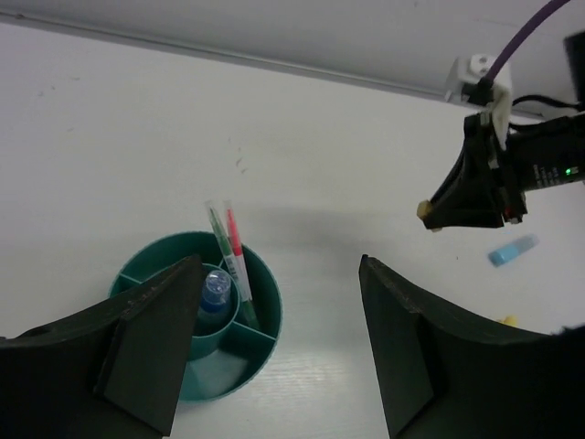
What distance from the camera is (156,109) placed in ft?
1.691

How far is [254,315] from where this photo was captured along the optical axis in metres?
0.347

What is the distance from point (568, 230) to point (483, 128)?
482mm

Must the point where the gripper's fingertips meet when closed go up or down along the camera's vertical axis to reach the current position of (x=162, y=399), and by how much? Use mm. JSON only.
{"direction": "down", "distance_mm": 35}

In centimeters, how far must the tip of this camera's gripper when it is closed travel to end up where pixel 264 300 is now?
22.1

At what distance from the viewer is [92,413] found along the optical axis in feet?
0.235

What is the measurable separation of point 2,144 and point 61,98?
0.098m

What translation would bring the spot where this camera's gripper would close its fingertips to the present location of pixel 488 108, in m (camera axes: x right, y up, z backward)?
(0.165, 0.110, -0.143)

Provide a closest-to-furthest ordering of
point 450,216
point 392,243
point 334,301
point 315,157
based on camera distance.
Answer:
point 450,216 → point 334,301 → point 392,243 → point 315,157

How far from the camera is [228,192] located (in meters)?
0.480

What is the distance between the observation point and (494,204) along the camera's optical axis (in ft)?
1.108

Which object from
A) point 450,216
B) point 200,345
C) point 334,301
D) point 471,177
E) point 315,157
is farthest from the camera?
point 315,157

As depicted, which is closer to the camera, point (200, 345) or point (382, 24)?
point (200, 345)

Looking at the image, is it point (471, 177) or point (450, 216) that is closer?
point (471, 177)

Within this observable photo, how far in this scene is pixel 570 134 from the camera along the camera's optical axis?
287 millimetres

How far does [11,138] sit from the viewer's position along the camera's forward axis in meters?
0.429

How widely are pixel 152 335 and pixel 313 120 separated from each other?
1.776 ft

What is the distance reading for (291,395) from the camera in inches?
14.89

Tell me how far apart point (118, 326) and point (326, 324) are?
371 mm

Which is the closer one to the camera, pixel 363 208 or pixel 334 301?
pixel 334 301

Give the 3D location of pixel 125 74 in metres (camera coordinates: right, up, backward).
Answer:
(-0.254, 0.217, -0.530)

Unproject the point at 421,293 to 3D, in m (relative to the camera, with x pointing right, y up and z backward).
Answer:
(0.036, -0.021, -0.101)

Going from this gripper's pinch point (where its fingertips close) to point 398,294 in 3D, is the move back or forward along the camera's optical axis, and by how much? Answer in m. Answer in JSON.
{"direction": "back", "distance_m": 0.050}

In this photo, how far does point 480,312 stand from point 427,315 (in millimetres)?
488

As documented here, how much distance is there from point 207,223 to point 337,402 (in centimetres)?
25.8

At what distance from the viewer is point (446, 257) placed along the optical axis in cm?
53.2

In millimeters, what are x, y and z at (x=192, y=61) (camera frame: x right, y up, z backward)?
(-170, 260, -585)
